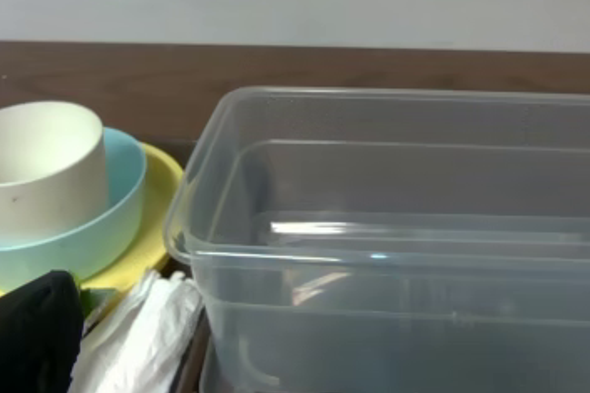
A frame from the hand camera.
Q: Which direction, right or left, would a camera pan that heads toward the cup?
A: Left
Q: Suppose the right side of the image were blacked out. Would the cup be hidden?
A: No
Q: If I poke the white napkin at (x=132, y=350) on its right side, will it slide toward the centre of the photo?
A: No
